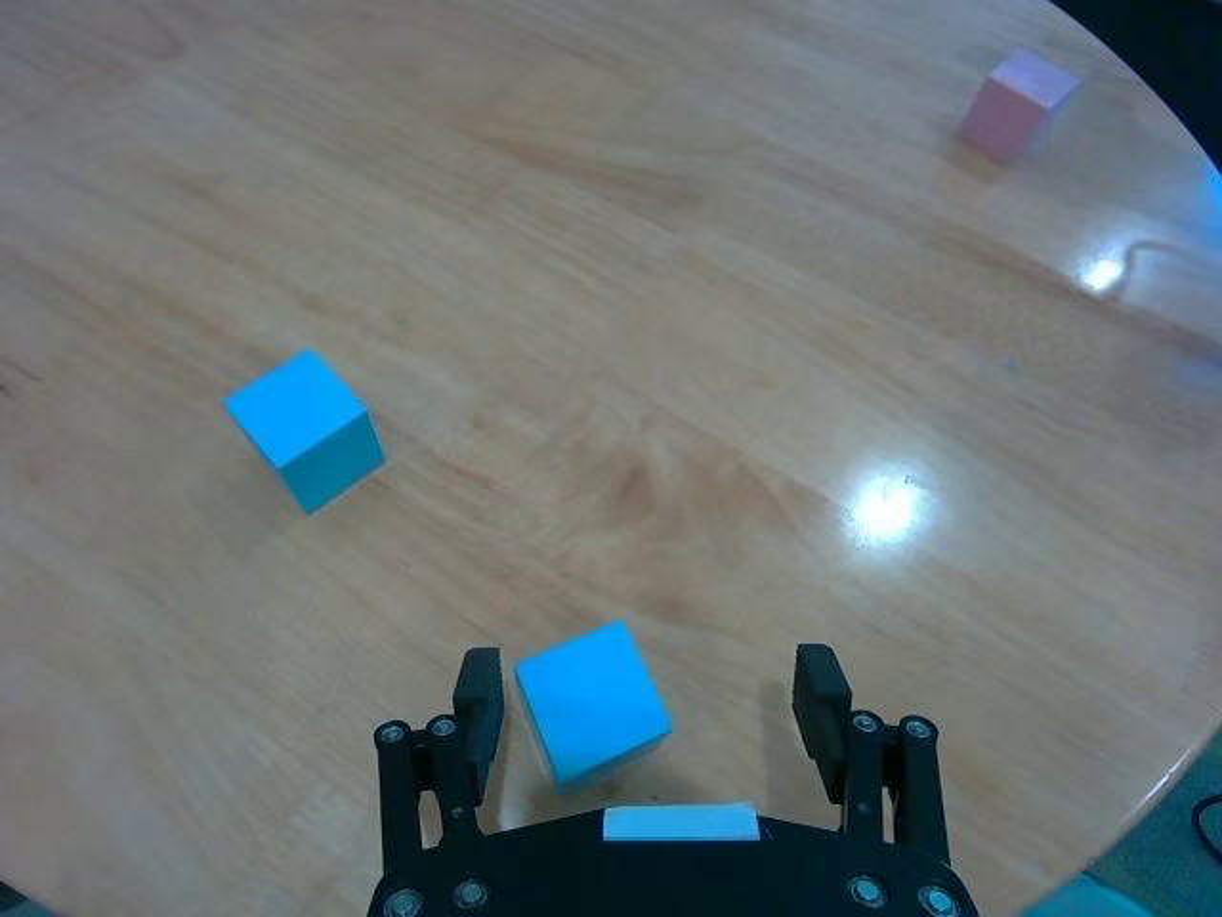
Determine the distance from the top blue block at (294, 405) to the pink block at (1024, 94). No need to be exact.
317 mm
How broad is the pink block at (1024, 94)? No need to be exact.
32 mm
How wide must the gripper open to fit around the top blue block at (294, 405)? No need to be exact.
31 mm
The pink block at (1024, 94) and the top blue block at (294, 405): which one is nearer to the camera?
the top blue block
